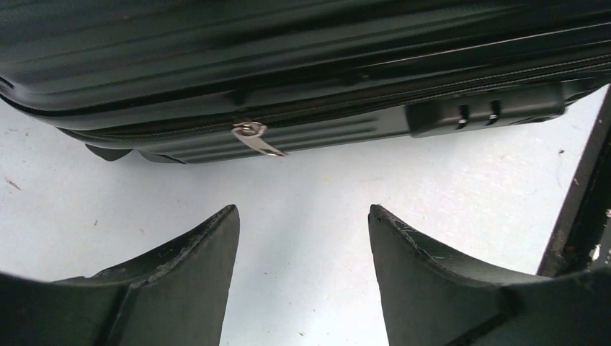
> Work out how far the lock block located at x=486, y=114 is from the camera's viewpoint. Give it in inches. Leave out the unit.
5.9
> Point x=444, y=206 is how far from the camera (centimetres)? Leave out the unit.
23.4
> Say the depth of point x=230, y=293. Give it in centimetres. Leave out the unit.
24.4
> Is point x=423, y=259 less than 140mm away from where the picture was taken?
yes
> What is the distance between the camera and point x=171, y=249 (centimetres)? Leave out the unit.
9.2
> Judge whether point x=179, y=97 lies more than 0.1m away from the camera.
yes
